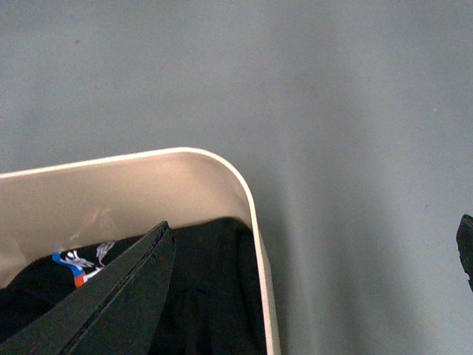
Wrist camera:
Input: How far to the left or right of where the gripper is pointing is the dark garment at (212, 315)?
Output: Roughly 2.7 inches left.
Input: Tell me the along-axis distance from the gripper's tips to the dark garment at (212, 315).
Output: The dark garment at (212, 315) is 4.5 inches ahead.
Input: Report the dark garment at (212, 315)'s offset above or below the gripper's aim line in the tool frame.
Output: Offset is 8.2 inches down.
